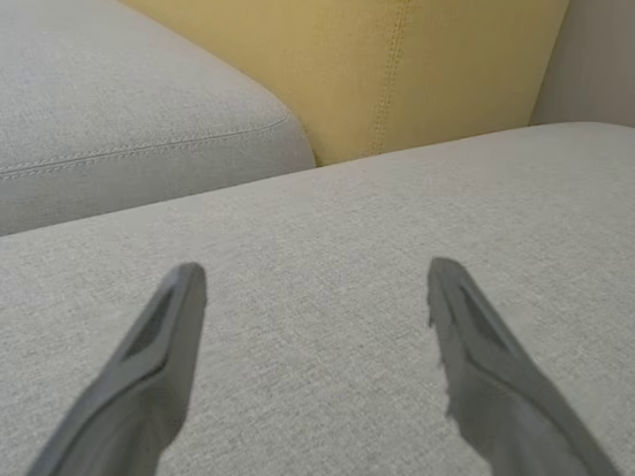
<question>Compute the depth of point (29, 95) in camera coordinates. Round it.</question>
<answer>Roughly 0.50 m</answer>
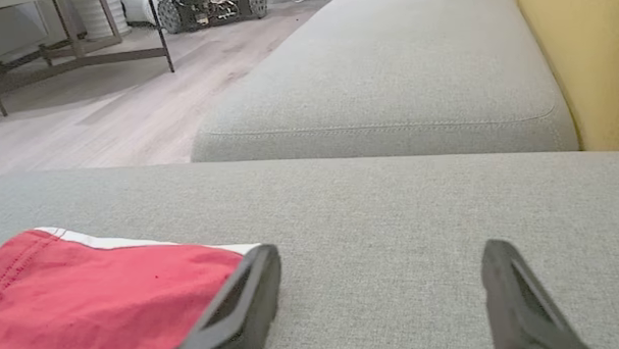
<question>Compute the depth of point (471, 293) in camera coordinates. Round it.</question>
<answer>Roughly 0.29 m</answer>
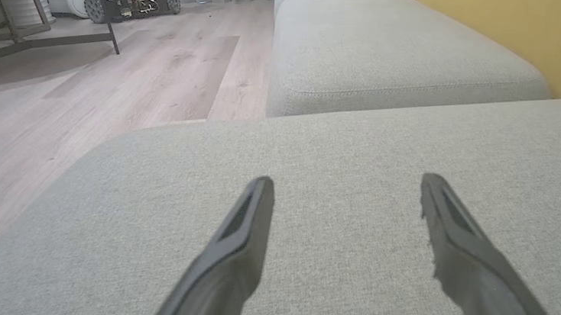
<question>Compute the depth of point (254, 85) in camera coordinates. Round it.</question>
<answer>Roughly 1.67 m</answer>
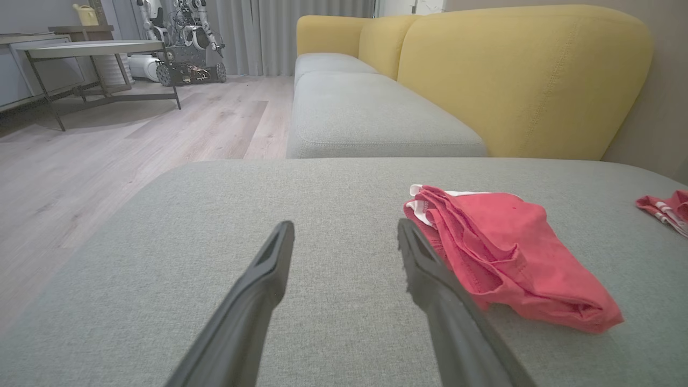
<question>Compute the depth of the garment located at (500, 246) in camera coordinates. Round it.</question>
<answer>Roughly 0.20 m</answer>
